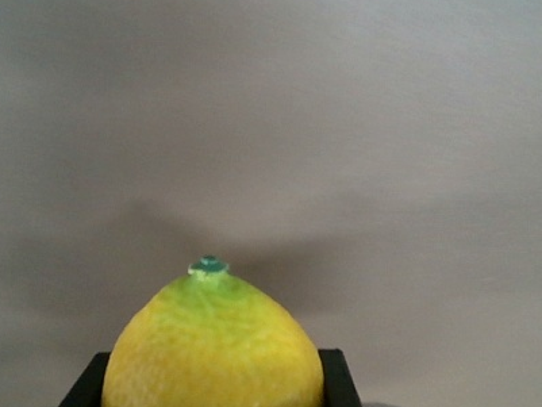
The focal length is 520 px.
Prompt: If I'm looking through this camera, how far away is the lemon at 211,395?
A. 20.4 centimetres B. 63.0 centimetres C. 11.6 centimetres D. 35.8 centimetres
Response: C. 11.6 centimetres

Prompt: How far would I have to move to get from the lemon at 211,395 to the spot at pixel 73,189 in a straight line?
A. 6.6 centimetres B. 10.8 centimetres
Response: B. 10.8 centimetres

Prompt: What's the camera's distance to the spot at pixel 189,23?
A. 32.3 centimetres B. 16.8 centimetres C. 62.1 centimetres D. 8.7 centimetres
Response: B. 16.8 centimetres

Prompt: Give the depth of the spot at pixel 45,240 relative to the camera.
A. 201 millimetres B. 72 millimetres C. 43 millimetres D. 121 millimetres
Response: A. 201 millimetres

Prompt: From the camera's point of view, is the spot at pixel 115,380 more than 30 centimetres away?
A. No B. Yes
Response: A. No

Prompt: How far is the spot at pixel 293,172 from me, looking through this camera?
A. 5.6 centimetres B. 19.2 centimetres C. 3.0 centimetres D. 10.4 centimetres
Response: B. 19.2 centimetres

